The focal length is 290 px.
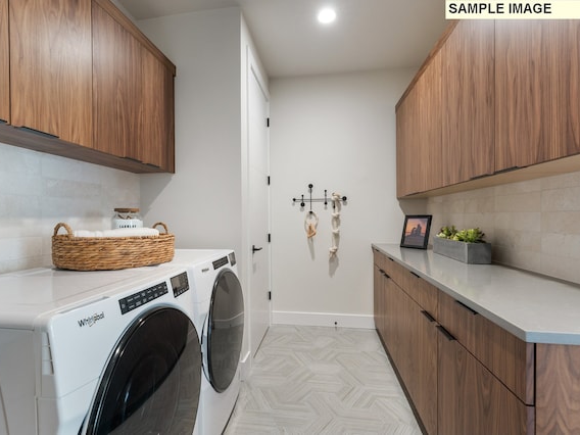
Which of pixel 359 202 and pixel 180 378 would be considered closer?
pixel 180 378

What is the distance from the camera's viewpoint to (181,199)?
79.5 inches

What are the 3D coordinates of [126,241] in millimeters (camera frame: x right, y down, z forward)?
(-699, 102, 1190)

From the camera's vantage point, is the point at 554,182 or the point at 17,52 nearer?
the point at 17,52

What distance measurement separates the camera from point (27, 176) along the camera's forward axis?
1286 millimetres

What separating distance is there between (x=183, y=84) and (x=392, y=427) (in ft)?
8.40

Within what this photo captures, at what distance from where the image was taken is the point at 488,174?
54.9 inches

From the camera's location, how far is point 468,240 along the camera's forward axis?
183 centimetres

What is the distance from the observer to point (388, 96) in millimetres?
2993

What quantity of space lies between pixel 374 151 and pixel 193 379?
263 centimetres

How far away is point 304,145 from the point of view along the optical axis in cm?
308

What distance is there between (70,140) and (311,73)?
97.1 inches

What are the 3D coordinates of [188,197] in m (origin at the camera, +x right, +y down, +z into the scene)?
(-0.73, -0.14, 2.01)

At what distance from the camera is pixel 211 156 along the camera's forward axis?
1.99 metres

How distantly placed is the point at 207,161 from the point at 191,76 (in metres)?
0.62

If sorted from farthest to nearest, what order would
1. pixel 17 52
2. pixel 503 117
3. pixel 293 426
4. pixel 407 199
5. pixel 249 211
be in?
1. pixel 407 199
2. pixel 249 211
3. pixel 293 426
4. pixel 503 117
5. pixel 17 52

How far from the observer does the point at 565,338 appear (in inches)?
28.9

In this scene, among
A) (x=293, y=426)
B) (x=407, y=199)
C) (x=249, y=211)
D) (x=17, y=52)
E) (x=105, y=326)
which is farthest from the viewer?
(x=407, y=199)

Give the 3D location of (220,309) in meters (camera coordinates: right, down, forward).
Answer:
(-0.34, 0.45, 1.39)

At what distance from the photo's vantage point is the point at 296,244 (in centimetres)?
310

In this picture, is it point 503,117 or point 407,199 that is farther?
point 407,199

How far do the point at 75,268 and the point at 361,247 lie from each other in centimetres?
251

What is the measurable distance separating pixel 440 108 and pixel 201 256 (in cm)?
174
